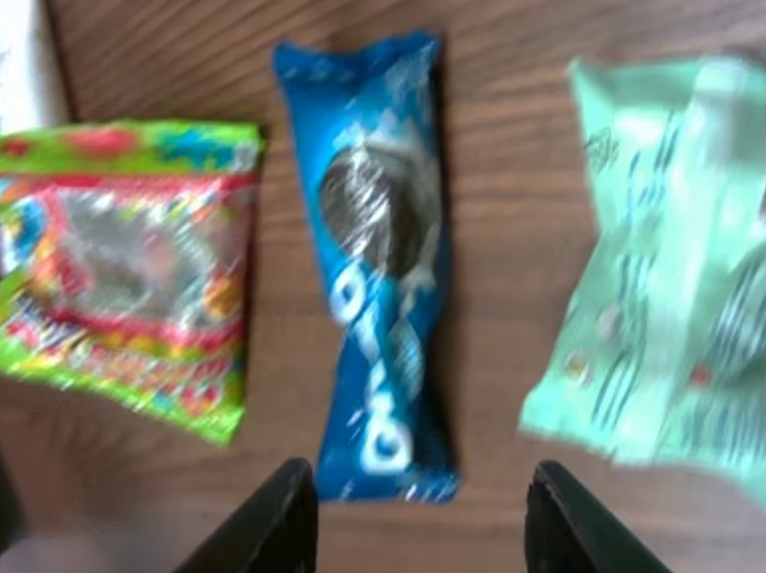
Suppose someone exchanges the positions of the blue Oreo pack and the pale mint-green crinkly packet near (745, 154); where would the pale mint-green crinkly packet near (745, 154) sit relative to the blue Oreo pack in the photo, left or right? Answer: left
For someone facing the camera, would it be right to tell them the blue Oreo pack is on their left compared to the pale mint-green crinkly packet near (745, 154)? Answer: no
